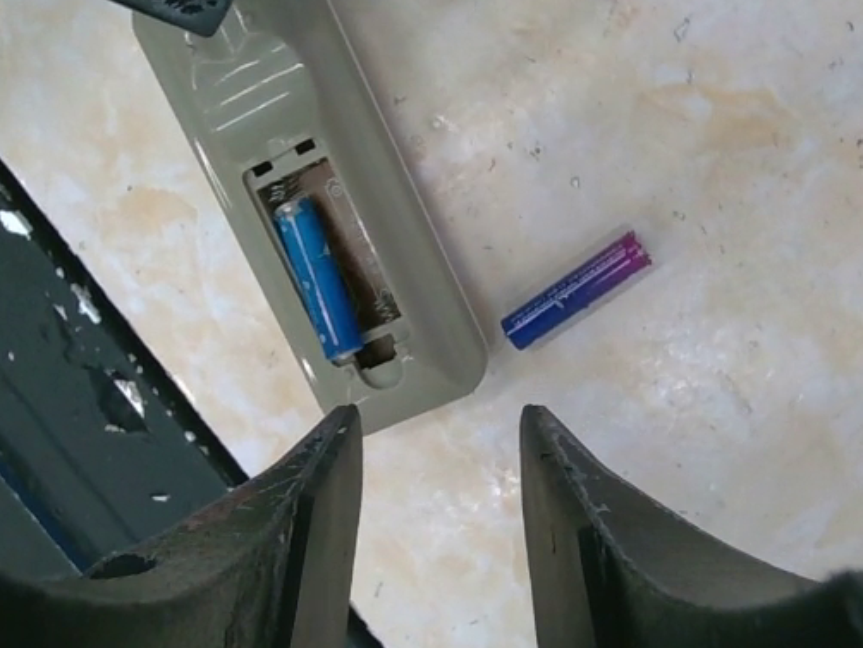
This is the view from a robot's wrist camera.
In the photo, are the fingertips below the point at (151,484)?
No
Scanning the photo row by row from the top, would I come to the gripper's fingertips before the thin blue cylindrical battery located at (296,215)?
No
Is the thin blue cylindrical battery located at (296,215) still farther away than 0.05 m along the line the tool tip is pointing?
Yes
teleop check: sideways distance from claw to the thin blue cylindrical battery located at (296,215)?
Left 0.038 m
